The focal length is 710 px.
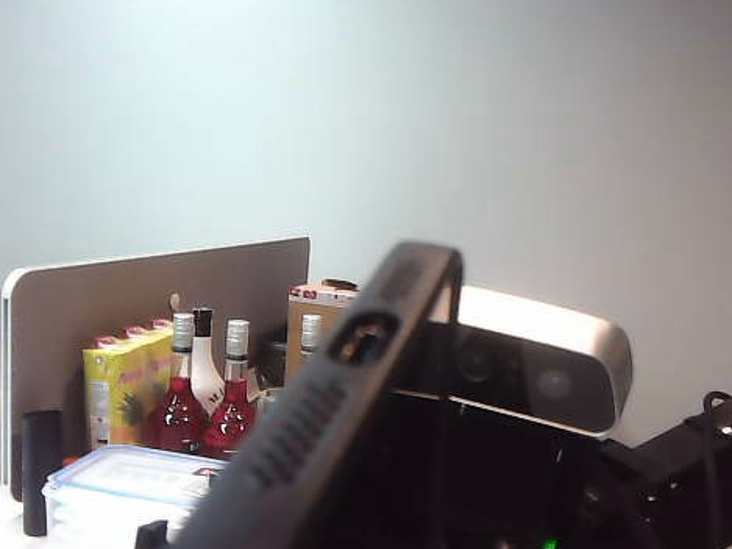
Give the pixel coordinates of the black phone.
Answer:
[317,445]

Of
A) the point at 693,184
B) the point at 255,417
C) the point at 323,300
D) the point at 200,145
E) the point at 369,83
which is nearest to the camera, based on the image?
the point at 255,417

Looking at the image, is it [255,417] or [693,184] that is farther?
[693,184]

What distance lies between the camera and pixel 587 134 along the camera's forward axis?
2.062 meters

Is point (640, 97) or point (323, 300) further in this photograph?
point (640, 97)

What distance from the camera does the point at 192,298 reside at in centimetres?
134.7

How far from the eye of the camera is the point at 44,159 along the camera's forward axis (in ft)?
8.330

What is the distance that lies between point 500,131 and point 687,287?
70.9cm

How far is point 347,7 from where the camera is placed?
218.8cm

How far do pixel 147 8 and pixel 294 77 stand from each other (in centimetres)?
54.4

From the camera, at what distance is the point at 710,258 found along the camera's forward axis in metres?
2.019

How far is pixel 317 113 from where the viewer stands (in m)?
2.253

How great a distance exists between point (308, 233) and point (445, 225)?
0.454 metres

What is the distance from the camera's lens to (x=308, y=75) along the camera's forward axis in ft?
7.362

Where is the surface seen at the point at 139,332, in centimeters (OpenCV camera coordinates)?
(-35.9, 9.3, 112.7)

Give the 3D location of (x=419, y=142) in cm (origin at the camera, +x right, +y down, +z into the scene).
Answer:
(16.3, -40.4, 218.8)

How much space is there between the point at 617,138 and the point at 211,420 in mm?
1510

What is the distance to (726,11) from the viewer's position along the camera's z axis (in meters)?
1.934
